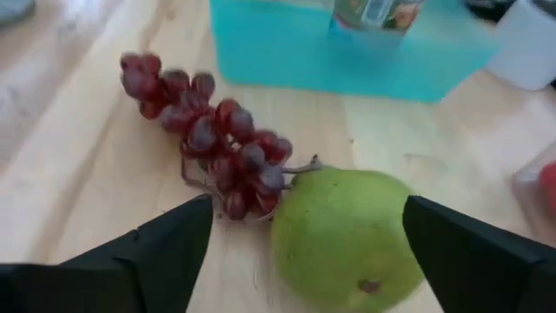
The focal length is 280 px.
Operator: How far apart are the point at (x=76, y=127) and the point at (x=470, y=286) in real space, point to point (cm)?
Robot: 23.8 centimeters
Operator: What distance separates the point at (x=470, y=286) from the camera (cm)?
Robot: 7.2 centimeters
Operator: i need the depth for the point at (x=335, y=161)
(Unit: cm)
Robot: 22.4 centimeters
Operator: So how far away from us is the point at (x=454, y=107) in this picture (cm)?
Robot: 29.9 centimeters
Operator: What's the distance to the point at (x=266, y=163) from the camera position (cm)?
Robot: 16.1 centimeters
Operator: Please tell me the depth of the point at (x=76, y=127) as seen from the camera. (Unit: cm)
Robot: 19.8 centimeters
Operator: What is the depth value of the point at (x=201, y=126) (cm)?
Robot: 16.5 centimeters
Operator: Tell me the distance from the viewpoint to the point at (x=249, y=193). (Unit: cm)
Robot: 16.0 centimeters
